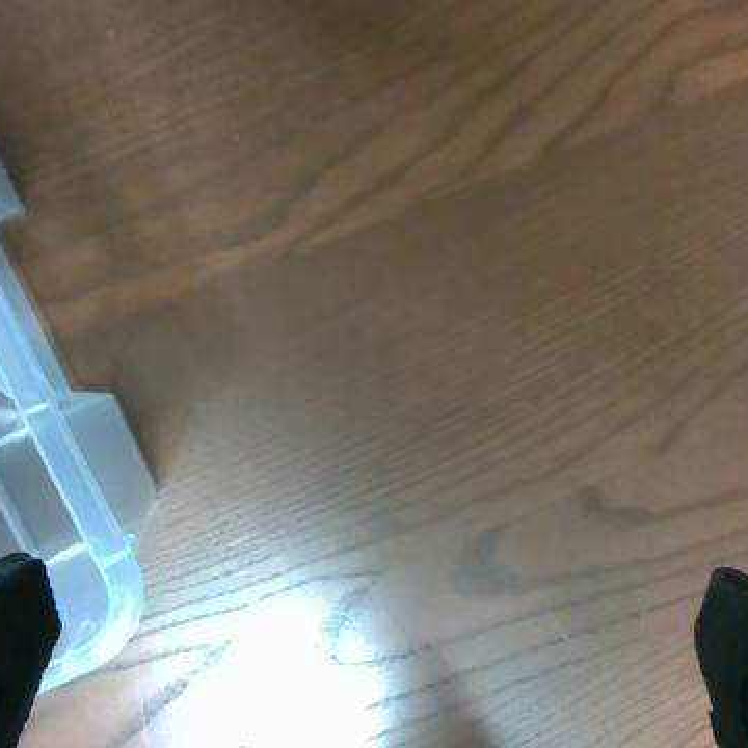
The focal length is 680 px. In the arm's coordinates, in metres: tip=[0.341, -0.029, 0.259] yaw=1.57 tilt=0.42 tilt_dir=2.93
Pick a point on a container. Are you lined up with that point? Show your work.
Container: pixel (19, 468)
Spot straight below the gripper: (321, 430)
Error right in the picture ~ -0.154 m
Error up in the picture ~ -0.018 m
Picture right, in the arm's axes = (cos(yaw), sin(yaw)) = (cos(1.57), sin(1.57)) = (0.001, 1.000)
Picture up, in the arm's axes = (-sin(yaw), cos(yaw)) = (-1.000, 0.001)
Move = error right * picture right + error up * picture up = -0.154 * (0.001, 1.000) + (-0.018) * (-1.000, 0.001) = (0.018, -0.154) m
Target = tip + move = (0.341, -0.029) + (0.018, -0.154) = (0.359, -0.183) m
Distance to move = sqrt(0.018**2 + (-0.154)**2) = 0.155 m
Lined up (within 0.02 m)? 0.155 >= 0.02, so no
